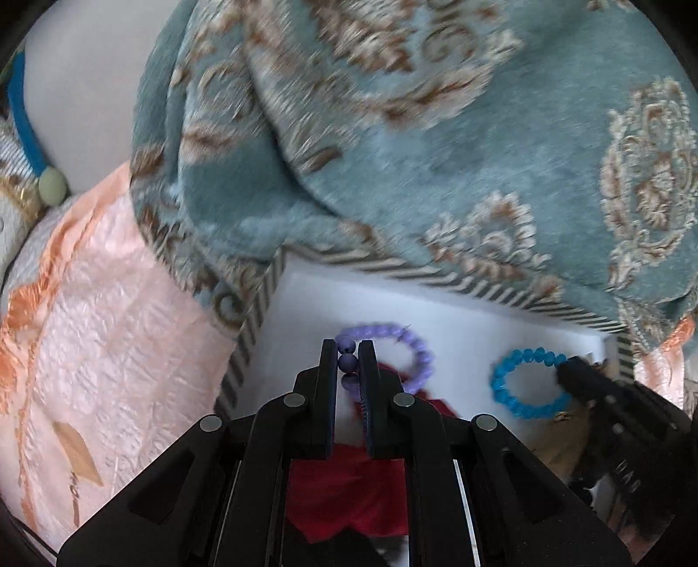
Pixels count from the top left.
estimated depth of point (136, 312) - 0.161 metres
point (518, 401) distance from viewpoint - 0.149 metres
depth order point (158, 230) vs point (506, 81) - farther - point (158, 230)
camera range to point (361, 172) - 0.177 metres
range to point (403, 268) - 0.161 metres
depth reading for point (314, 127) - 0.145 metres
